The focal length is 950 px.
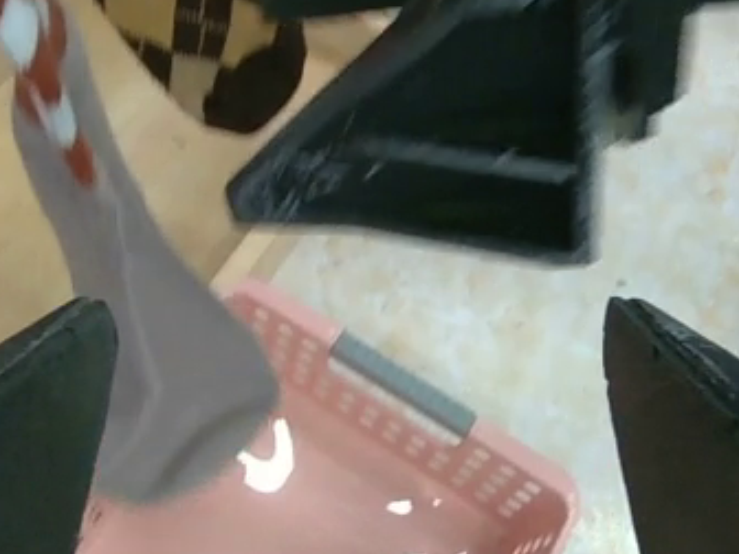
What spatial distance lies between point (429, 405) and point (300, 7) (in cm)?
25.3

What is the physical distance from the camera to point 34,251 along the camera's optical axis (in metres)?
0.56

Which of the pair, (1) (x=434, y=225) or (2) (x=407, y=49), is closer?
(2) (x=407, y=49)

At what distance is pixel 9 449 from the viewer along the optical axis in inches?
4.20

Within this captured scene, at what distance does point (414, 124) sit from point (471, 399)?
397 mm

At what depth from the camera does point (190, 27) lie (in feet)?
1.30

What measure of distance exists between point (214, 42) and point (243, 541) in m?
0.27

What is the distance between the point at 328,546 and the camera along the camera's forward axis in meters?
0.52

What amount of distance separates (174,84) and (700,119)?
41.4cm

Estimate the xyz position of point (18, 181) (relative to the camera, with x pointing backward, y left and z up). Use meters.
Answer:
(-0.583, 0.218, 0.060)

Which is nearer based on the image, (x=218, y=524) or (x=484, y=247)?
(x=484, y=247)

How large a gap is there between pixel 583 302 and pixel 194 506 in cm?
26.7

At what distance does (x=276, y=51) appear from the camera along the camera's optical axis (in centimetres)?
42.5

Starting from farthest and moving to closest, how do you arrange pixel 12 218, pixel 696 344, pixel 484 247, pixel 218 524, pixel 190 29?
pixel 12 218, pixel 218 524, pixel 190 29, pixel 484 247, pixel 696 344

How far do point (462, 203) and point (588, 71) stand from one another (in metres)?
0.04

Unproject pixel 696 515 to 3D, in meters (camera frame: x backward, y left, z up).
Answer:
(-0.111, -0.037, -0.027)

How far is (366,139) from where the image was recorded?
0.19 meters

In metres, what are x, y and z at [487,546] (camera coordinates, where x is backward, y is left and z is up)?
(-0.532, -0.064, -0.146)

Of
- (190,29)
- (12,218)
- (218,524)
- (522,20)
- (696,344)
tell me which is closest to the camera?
(696,344)

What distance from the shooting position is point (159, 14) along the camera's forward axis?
0.39m

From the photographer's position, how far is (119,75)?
0.62 metres

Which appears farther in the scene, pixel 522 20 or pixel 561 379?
pixel 561 379

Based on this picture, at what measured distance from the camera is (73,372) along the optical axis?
0.13 meters
